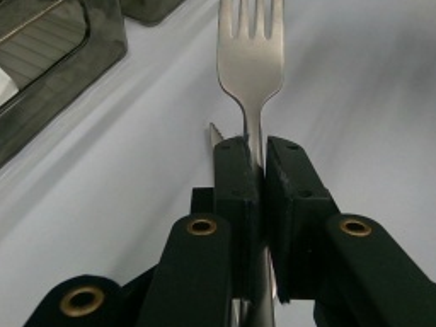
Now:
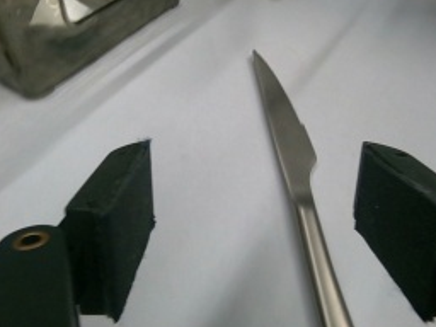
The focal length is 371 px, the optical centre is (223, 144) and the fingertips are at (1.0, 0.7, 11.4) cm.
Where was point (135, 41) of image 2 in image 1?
[71, 114]
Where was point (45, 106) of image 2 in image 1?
out of view
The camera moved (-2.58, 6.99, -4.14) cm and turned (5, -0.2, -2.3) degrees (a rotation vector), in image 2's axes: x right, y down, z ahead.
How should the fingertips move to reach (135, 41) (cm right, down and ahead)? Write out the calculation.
Same point in image 1: (71, 114)
Lens distortion: small
With the camera's turn undone = (71, 114) rotated by (-5, 0.2, 2.3) degrees = (74, 140)
Parallax in y = 140 - 41 = 99 px
Pixels from centre = 140 - 144 = -4 px
Depth = (focal length × move down - pixels from centre × move ahead) / parallax = (371 × 6.99 - (-4) × (-4.14)) / 99 = (2593.29 - 16.56) / 99 = 2576.73 / 99 = 26.0 cm
Right of the camera = (x - centre x) × depth / focal length = (135 - 223) × 26.0 / 371 = -6.2 cm
Down from the camera = (y - centre y) × depth / focal length = (41 - 144) × 26.0 / 371 = -7.2 cm
From the fingertips = (right, down, depth) - fingertips = (-6.2, -7.2, 26.0) - (1.0, 0.7, 11.4) = (-7.2, -7.9, 14.6) cm
Would the fingertips close on that exact spot? no
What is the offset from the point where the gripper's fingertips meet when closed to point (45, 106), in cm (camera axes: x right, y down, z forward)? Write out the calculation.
Same point in image 1: out of view, so can't triangulate
Depth by eye ≈ 21.0 cm
Right of the camera = (x - centre x) × depth / focal length = (45 - 223) × 21.0 / 371 = -10.1 cm
Down from the camera = (y - centre y) × depth / focal length = (106 - 144) × 21.0 / 371 = -2.2 cm
From the fingertips = (right, down, depth) - fingertips = (-10.1, -2.2, 21.0) - (1.0, 0.7, 11.4) = (-11.1, -2.9, 9.6) cm
Would the fingertips close on that exact spot? no
